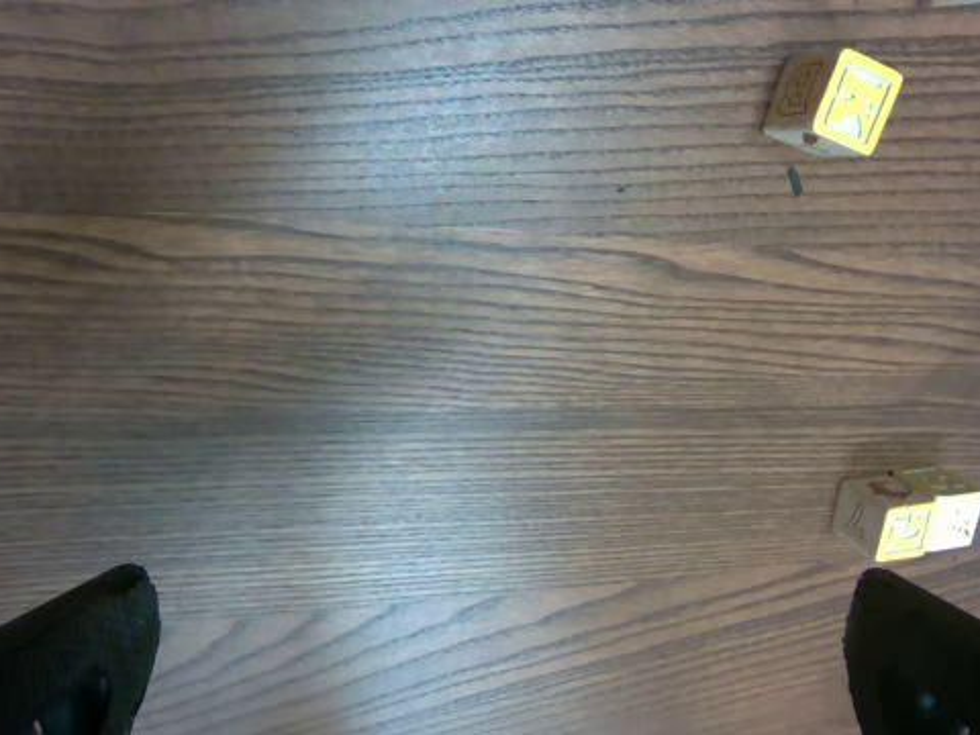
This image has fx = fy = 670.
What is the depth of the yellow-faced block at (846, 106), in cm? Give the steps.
True size: about 4.1 cm
Endpoints: (780, 81), (885, 121)
Size in the image = sqrt((885 - 780)^2 + (121 - 81)^2) = 112 px
Distance from the camera = focal length * true size / size in the image = 670 * 4.1 / 112 = 24.5 cm
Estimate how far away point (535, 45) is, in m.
0.23
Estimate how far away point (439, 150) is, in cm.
23.5
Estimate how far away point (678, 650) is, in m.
0.34
